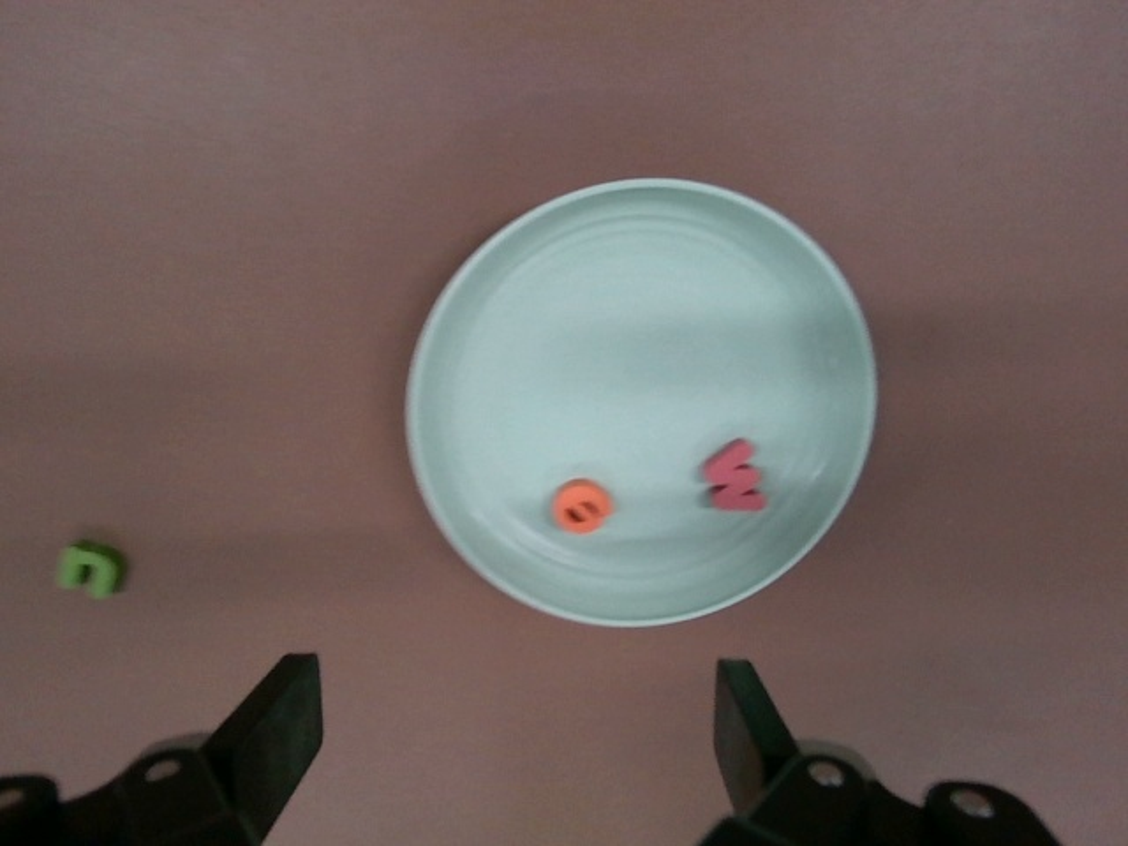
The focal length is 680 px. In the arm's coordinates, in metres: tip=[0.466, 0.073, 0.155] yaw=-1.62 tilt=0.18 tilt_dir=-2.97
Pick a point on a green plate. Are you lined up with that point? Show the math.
Green plate: at (615, 318)
Where the gripper would land: (526, 456)
Offset right in the picture: about 0.041 m
Offset up in the picture: about 0.063 m
Picture right, in the arm's axes = (cos(yaw), sin(yaw)) = (cos(-1.62), sin(-1.62)) = (-0.049, -0.999)
Picture up, in the arm's axes = (-sin(yaw), cos(yaw)) = (0.999, -0.049)
Move = offset right * picture right + offset up * picture up = 0.041 * (-0.049, -0.999) + 0.063 * (0.999, -0.049) = (0.061, -0.044) m
New position = tip + move = (0.466, 0.073) + (0.061, -0.044) = (0.527, 0.029) m
Distance to move = sqrt(0.061^2 + (-0.044)^2) = 0.075 m
Lined up (within 0.02 m)? 0.075 >= 0.02, so no
